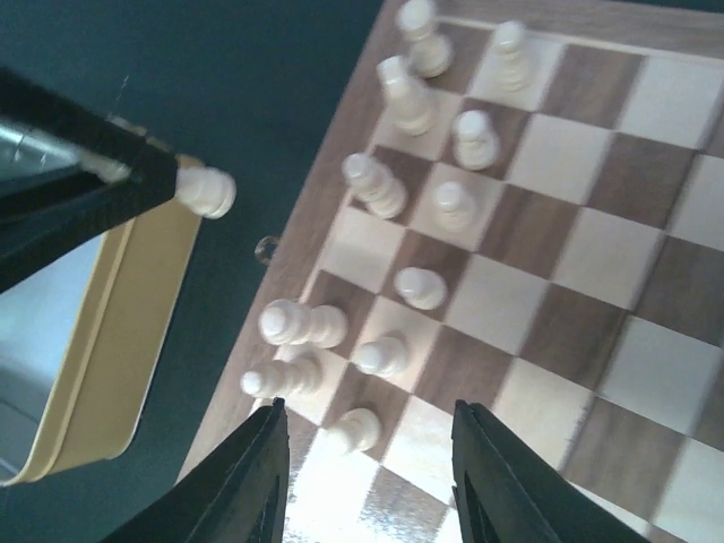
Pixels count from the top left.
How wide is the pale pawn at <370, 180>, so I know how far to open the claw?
1.6 centimetres.
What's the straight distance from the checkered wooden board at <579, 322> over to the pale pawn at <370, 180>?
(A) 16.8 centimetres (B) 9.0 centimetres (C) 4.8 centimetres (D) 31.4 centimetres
B
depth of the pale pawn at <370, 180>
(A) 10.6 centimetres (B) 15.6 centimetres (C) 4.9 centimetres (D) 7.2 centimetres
B
